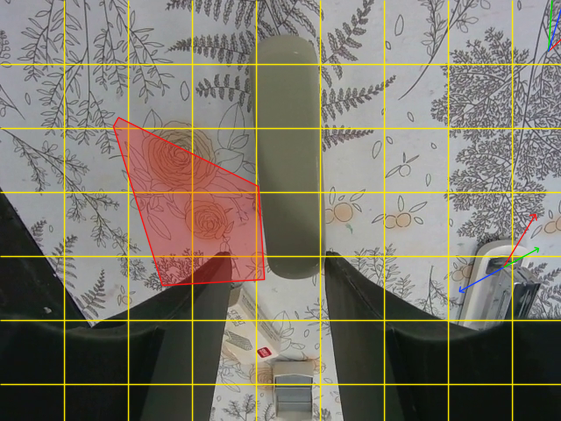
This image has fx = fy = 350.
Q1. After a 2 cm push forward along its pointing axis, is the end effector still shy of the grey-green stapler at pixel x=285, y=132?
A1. Yes

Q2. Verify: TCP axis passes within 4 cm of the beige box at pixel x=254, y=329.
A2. No

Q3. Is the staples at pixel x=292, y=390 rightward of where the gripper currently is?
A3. Yes

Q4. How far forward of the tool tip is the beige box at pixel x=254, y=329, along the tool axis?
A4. Close to 0.6 cm.

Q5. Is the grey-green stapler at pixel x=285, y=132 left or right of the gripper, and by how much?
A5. Estimate: 0.3 cm right.

